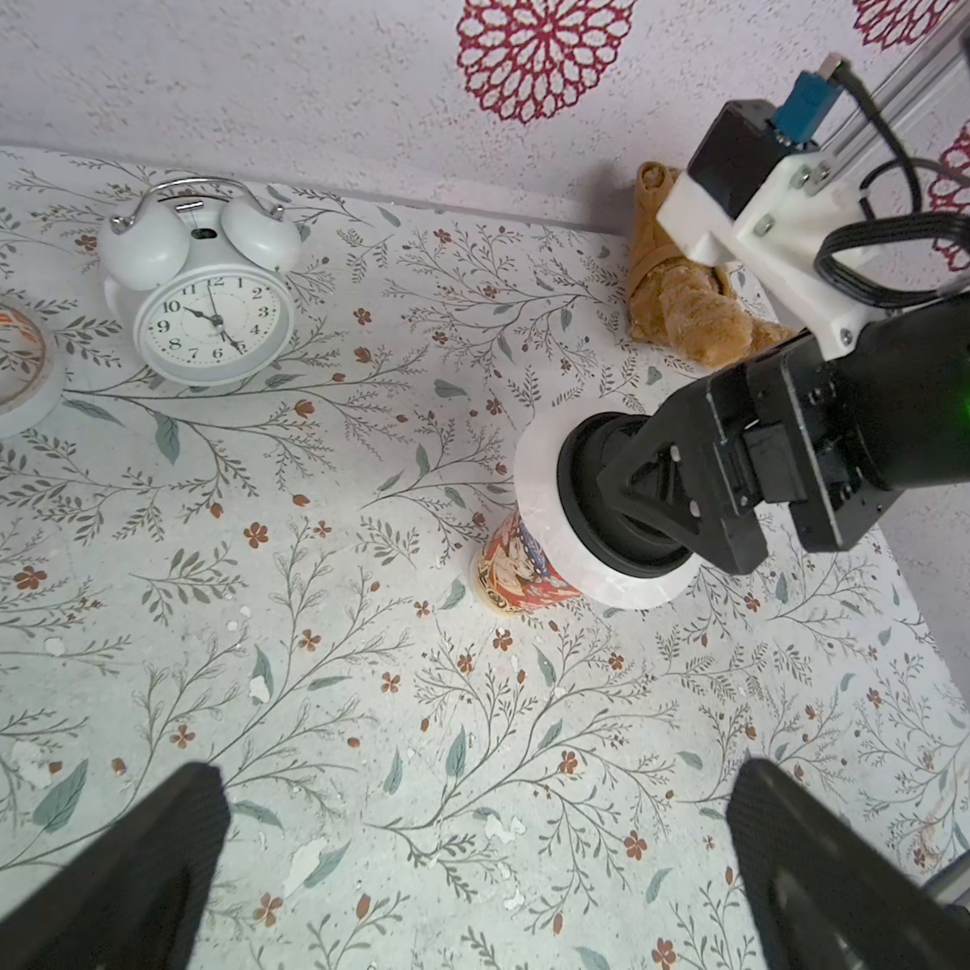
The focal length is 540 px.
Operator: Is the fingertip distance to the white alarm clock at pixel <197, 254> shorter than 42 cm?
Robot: Yes.
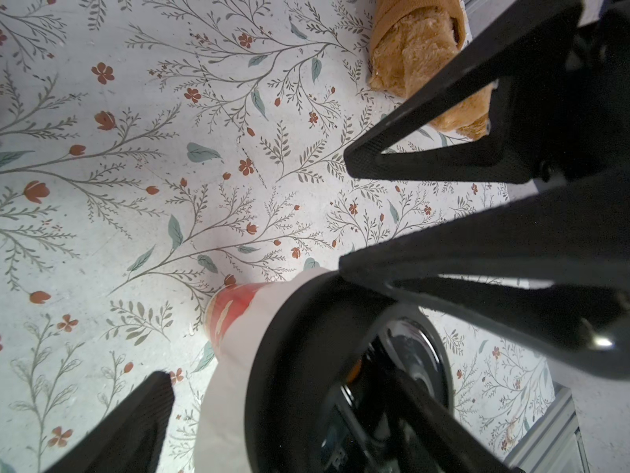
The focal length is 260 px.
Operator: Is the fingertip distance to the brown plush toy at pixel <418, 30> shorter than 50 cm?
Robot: Yes.
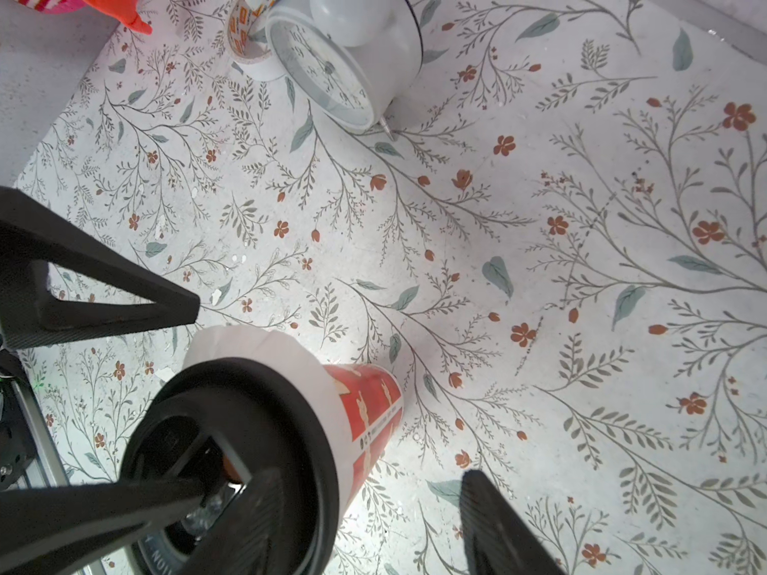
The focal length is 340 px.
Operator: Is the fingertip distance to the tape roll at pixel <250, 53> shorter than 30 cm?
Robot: No.
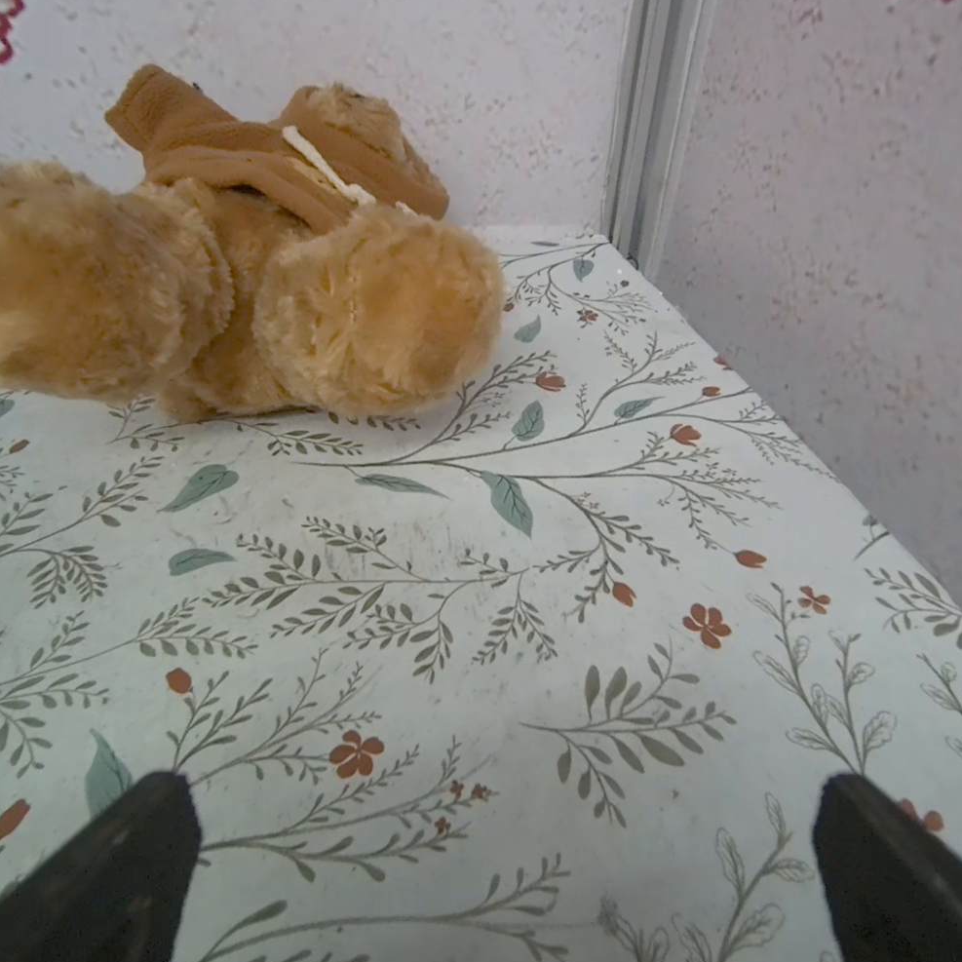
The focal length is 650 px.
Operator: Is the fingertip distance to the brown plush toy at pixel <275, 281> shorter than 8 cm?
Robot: No.
